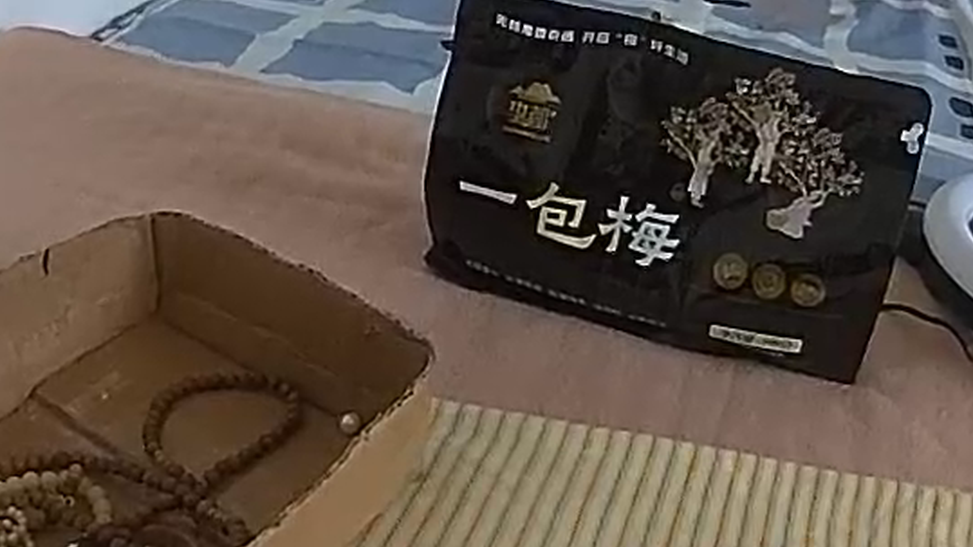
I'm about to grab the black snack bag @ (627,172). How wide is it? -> roughly 14.7 cm
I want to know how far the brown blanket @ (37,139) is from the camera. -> The depth is 69.4 cm.
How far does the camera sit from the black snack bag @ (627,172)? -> 52.5 cm or so.
